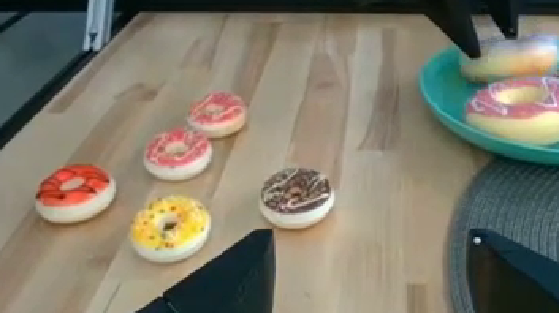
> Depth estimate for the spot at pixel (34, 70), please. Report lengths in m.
2.56 m
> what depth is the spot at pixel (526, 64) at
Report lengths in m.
0.40 m
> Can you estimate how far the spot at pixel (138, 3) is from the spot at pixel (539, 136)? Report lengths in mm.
505 mm
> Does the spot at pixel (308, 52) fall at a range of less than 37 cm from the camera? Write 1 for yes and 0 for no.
0
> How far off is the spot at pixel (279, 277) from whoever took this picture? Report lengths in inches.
12 in
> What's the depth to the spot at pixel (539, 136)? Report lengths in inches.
13 in
